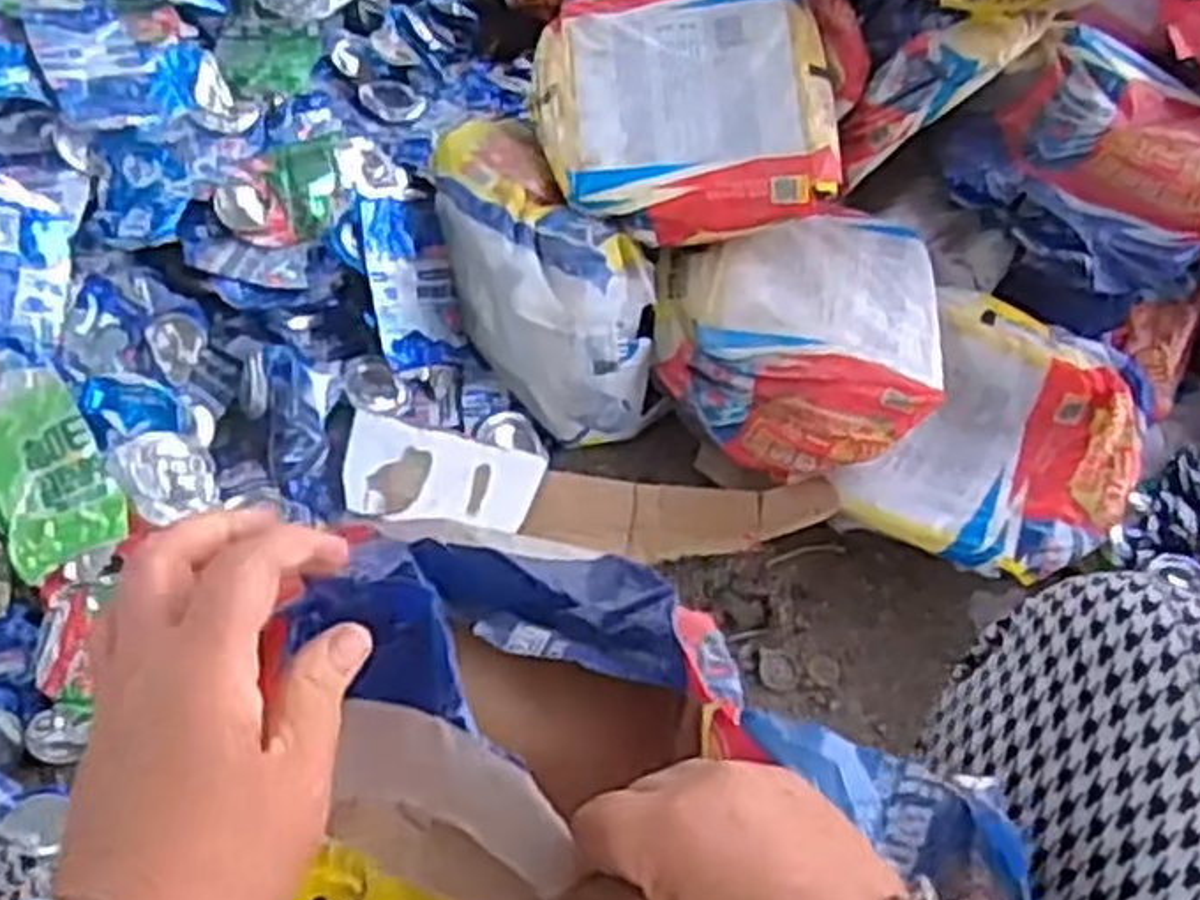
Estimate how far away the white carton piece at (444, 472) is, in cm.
98.5
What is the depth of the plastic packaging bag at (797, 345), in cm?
101.6
